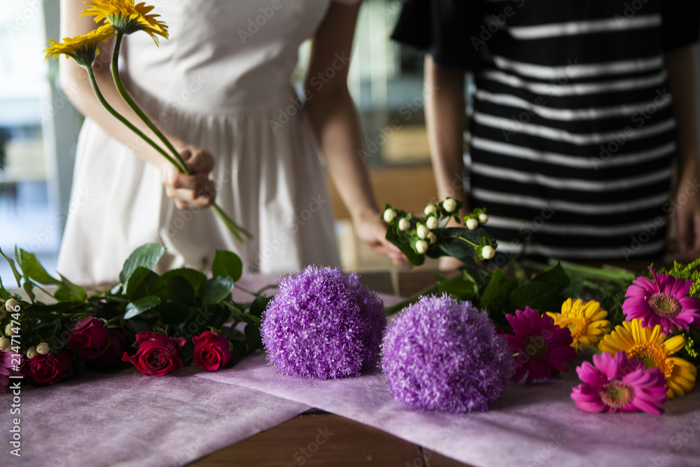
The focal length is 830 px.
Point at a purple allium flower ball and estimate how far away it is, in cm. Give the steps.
Pixel: (446, 356)
Opposite edges: (384, 337), (509, 377)
Size in pixels = √((509 − 384)² + (377 − 337)²) = 131 px
Real size ≈ 12.4 cm
Depth = focal length × real size ÷ size in pixels = 830 × 12.4 ÷ 131 = 78.6 cm
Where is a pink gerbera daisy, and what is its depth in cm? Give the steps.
Pixel: (619, 386)
Opposite edges: (574, 387), (666, 390)
Size in pixels = √((666 − 574)² + (390 − 387)²) = 92 px
Real size ≈ 8.7 cm
Depth = focal length × real size ÷ size in pixels = 830 × 8.7 ÷ 92 = 78.5 cm
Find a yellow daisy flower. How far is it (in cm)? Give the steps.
Pixel: (80, 45)
Opposite edges: (44, 57), (115, 33)
Size in pixels = √((115 − 44)² + (57 − 33)²) = 75 px
Real size ≈ 7.8 cm
Depth = focal length × real size ÷ size in pixels = 830 × 7.8 ÷ 75 = 86.3 cm
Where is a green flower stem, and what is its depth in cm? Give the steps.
Pixel: (166, 142)
Opposite edges: (113, 50), (239, 241)
Size in pixels = √((239 − 113)² + (241 − 50)²) = 229 px
Real size ≈ 28.2 cm
Depth = focal length × real size ÷ size in pixels = 830 × 28.2 ÷ 229 = 102.2 cm
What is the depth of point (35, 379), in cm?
89.7
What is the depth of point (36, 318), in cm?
90.3
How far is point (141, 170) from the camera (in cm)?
150.0
